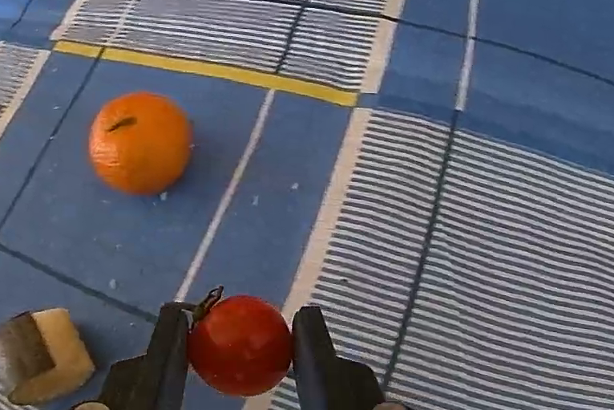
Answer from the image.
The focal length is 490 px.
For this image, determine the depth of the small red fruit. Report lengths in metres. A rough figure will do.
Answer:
0.11 meters
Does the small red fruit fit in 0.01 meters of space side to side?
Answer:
no
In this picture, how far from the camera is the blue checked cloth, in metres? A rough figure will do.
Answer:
0.16 meters
